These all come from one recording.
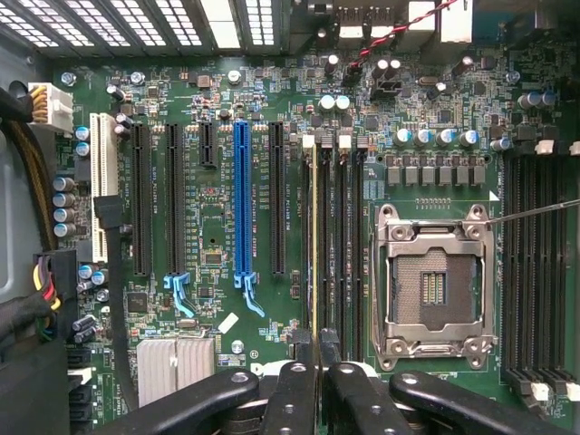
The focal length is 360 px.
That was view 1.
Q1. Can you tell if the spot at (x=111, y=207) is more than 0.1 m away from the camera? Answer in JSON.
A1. {"estimate": true}

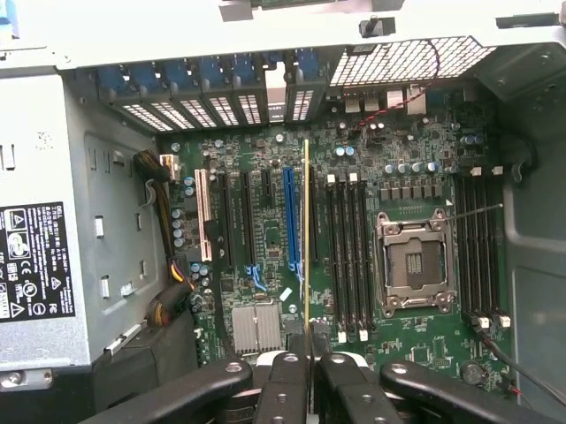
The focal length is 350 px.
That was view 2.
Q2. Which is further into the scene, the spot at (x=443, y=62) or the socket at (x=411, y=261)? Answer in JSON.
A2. {"estimate": "socket at (x=411, y=261)"}

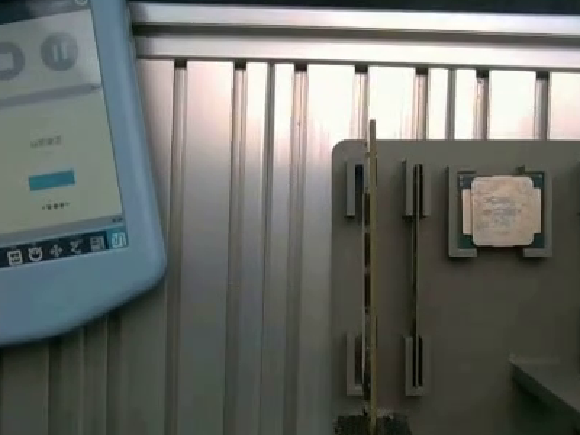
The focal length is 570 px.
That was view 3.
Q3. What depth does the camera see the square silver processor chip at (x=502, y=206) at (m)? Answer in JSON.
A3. {"estimate_m": 0.346}

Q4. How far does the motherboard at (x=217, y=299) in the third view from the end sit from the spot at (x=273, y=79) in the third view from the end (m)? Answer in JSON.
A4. {"estimate_m": 0.138}

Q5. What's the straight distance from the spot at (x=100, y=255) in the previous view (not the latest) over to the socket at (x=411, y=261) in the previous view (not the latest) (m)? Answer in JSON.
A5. {"estimate_m": 0.267}

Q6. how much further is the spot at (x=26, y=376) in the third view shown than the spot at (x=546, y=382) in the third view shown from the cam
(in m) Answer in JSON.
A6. {"estimate_m": 0.079}

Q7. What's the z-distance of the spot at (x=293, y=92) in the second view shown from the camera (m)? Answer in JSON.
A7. {"estimate_m": 0.240}

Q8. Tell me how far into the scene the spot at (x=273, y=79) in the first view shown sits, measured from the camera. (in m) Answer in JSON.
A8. {"estimate_m": 0.215}

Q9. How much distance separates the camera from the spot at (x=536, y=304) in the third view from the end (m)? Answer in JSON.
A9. {"estimate_m": 0.220}

